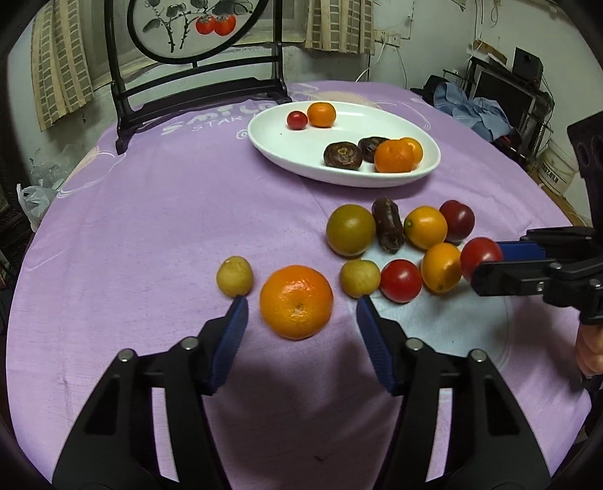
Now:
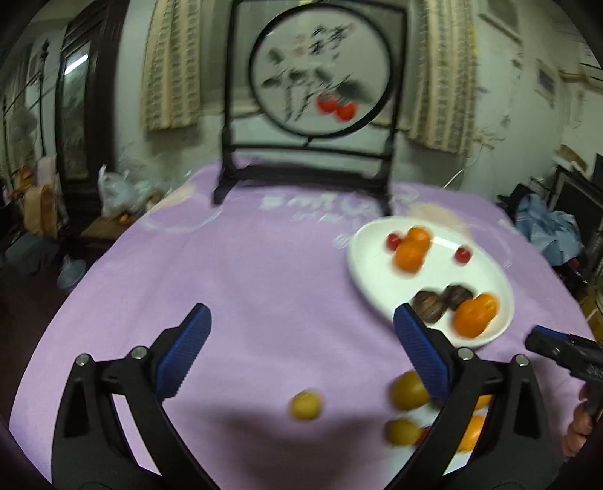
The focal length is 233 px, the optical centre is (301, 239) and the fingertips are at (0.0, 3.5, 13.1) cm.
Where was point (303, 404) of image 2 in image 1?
[229, 274]
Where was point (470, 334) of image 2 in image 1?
[394, 170]
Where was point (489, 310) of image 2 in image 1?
[410, 149]
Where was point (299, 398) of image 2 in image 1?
[224, 268]
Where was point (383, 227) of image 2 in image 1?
[282, 110]
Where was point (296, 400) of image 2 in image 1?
[220, 271]
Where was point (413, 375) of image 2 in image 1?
[341, 206]
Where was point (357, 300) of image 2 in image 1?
[269, 171]
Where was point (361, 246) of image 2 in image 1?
[261, 126]
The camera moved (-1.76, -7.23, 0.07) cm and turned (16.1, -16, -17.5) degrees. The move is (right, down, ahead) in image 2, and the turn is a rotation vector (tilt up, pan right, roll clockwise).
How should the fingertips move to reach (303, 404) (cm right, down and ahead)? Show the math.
In image 1: (229, 274)
Lens distortion: too large to triangulate
Depth ≈ 14.2 cm
Right of the camera ≈ 0.2 cm
Down from the camera ≈ 12.3 cm
Offset = (right, down, depth) - fingertips = (0.2, 12.3, 14.2) - (0.0, 3.5, 13.1) = (0.2, 8.8, 1.1) cm
Between the fingers? no
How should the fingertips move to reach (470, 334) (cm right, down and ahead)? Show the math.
In image 1: (394, 170)
Lens distortion: too large to triangulate
Depth ≈ 18.5 cm
Right of the camera ≈ 18.2 cm
Down from the camera ≈ 10.2 cm
Offset = (right, down, depth) - fingertips = (18.2, 10.2, 18.5) - (0.0, 3.5, 13.1) = (18.2, 6.7, 5.4) cm
Between the fingers? no
